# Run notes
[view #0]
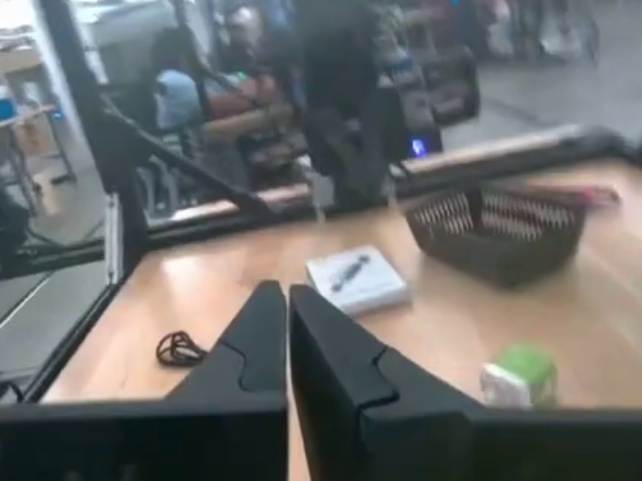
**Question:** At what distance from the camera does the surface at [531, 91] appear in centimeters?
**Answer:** 396.8

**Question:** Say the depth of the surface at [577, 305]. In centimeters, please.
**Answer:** 45.7

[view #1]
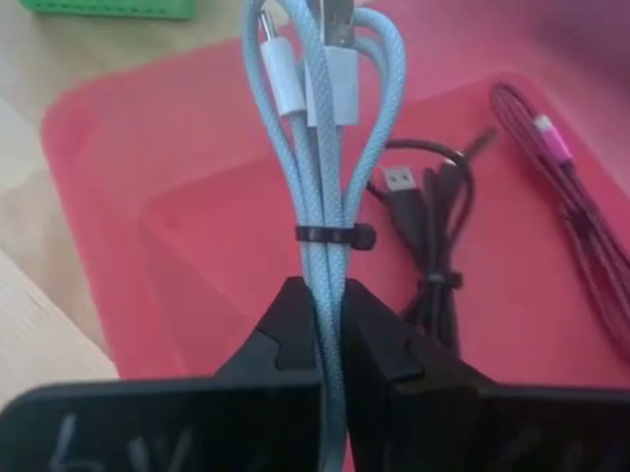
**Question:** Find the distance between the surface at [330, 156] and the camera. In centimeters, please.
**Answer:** 9.9

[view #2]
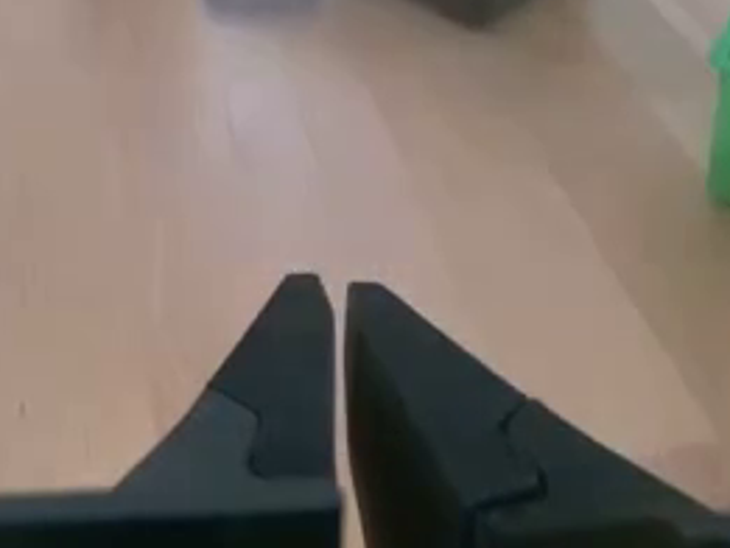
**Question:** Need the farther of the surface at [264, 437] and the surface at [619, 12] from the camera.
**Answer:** surface at [619, 12]

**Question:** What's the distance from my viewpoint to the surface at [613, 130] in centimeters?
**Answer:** 33.1

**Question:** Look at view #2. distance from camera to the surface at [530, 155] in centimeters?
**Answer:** 32.0

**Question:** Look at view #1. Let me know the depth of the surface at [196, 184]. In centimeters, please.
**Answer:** 20.1

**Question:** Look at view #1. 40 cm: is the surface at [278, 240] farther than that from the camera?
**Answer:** No

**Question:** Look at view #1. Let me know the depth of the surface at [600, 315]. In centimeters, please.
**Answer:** 20.6

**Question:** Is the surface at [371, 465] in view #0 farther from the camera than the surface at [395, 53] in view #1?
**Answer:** No

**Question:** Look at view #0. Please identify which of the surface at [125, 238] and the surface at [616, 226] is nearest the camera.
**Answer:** surface at [616, 226]

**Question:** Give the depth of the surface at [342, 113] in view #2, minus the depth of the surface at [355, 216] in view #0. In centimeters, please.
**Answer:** -41.6

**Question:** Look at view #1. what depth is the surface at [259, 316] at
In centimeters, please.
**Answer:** 18.1

